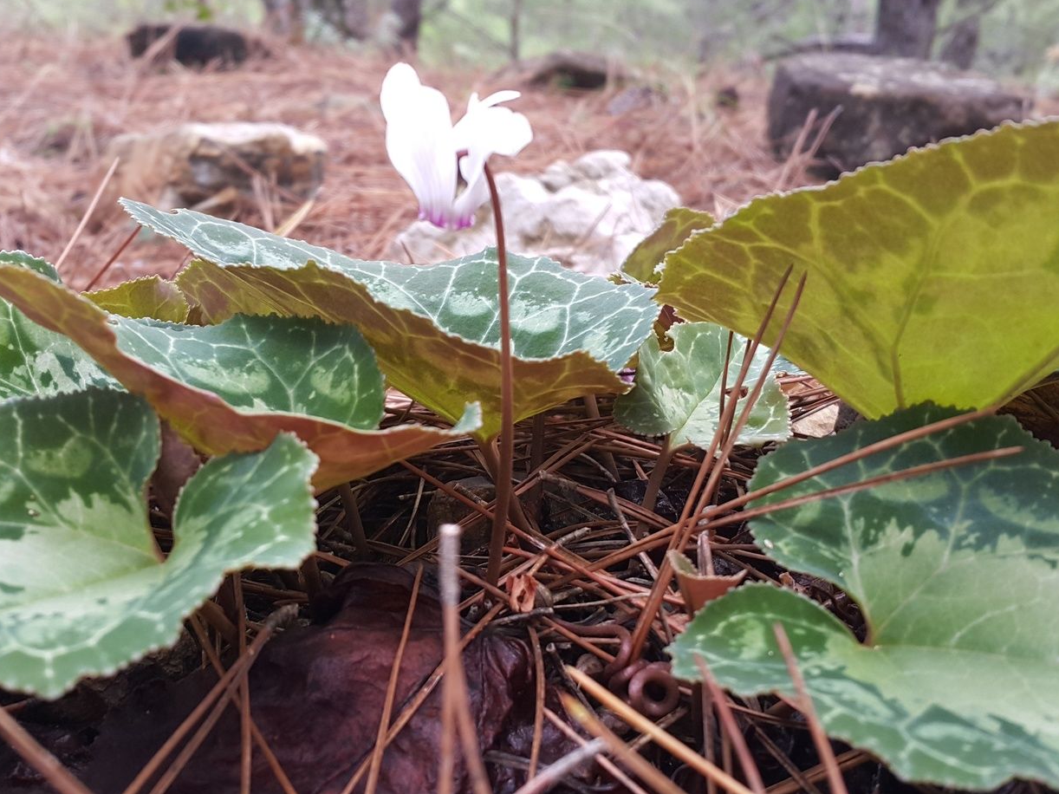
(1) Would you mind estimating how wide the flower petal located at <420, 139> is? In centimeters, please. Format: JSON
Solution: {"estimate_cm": 1.2}
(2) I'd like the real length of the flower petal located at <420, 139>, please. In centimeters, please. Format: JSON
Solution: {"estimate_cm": 3.0}
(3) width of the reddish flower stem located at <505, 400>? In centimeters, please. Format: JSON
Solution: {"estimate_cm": 0.2}
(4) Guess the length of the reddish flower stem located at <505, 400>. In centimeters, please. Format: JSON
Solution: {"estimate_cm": 6.6}
